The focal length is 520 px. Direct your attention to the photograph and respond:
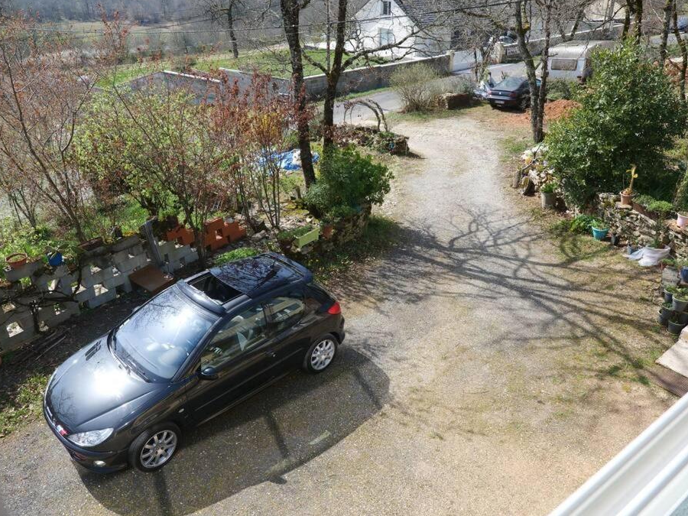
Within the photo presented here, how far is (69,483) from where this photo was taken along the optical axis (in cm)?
536

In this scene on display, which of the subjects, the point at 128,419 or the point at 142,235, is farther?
the point at 142,235

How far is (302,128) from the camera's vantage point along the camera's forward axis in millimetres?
10573

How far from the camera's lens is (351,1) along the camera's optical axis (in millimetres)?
13568

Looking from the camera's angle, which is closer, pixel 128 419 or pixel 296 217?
pixel 128 419

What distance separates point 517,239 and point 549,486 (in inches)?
245

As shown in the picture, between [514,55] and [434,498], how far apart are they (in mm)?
32355

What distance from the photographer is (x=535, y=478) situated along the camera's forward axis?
17.8 ft

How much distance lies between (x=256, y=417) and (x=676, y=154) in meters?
10.6

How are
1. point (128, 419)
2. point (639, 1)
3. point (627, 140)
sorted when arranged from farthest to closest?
point (639, 1)
point (627, 140)
point (128, 419)

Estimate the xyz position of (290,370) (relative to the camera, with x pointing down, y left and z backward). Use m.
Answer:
(1.41, 0.68, -6.53)

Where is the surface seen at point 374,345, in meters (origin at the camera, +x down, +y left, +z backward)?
(1.27, -0.45, -7.55)

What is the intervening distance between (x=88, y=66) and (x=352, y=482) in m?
8.92

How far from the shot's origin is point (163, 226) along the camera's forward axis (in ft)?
30.0

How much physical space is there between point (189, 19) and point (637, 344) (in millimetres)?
30045

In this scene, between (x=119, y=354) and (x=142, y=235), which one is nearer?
(x=119, y=354)

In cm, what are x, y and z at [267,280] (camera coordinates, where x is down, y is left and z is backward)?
(28, 97, -654)

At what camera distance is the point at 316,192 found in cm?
1025

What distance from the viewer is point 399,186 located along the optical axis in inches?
534

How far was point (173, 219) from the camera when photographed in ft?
30.3

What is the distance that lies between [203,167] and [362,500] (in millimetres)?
5715

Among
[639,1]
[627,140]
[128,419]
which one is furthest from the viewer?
[639,1]

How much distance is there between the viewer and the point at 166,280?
28.6ft
